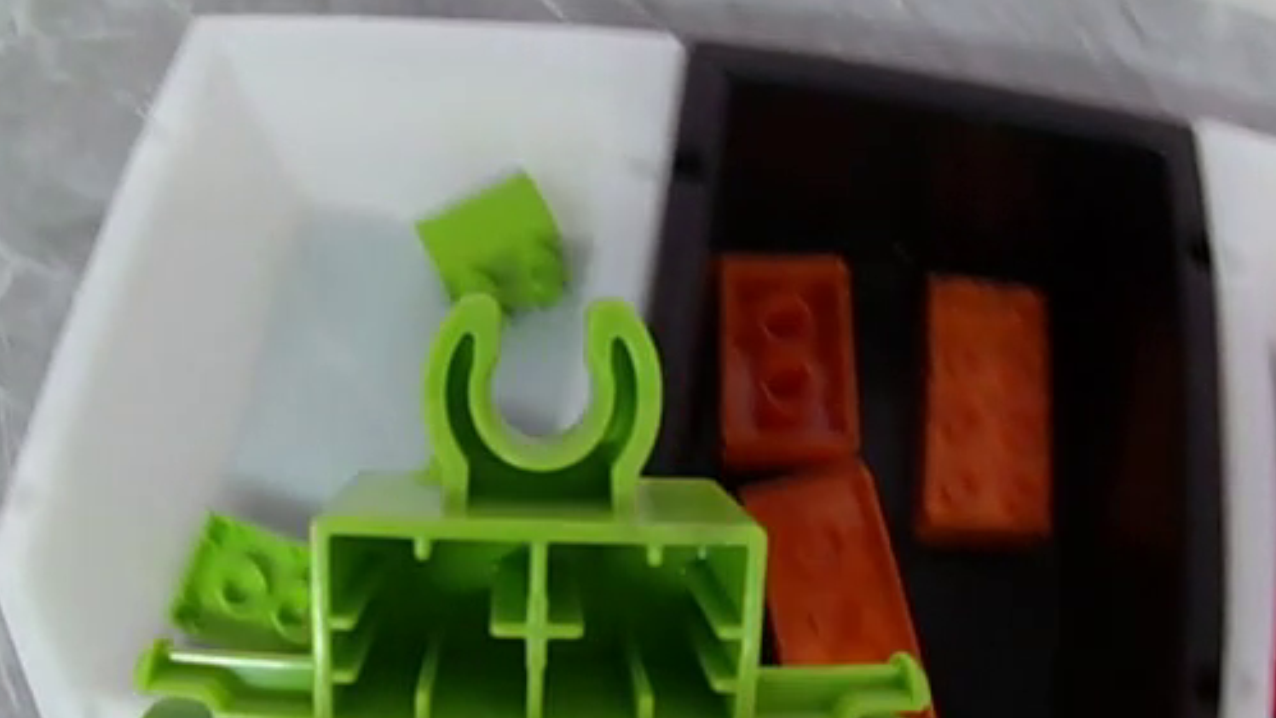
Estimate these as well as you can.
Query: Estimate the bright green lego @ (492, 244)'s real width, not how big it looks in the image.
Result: 31 millimetres
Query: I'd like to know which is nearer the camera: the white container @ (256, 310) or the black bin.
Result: the black bin
